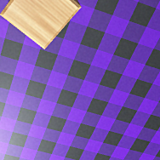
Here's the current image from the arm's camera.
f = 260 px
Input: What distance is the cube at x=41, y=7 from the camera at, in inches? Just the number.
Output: 5.2
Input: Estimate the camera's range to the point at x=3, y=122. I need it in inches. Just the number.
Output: 7.7
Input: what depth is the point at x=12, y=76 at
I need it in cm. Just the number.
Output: 17.9
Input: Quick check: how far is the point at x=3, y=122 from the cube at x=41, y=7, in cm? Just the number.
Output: 10.3
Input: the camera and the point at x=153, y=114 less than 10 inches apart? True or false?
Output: True.
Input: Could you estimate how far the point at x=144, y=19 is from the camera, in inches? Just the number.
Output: 6.8
